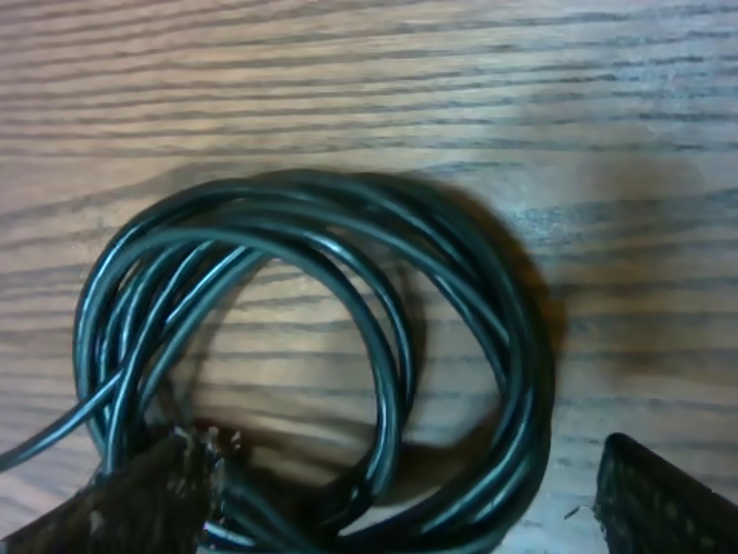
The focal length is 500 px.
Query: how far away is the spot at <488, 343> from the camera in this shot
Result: 11.1 cm
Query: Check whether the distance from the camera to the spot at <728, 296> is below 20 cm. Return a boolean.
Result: True
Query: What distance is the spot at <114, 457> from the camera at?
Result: 14.3 cm
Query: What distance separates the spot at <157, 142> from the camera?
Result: 15.3 cm
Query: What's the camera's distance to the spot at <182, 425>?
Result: 16.9 cm
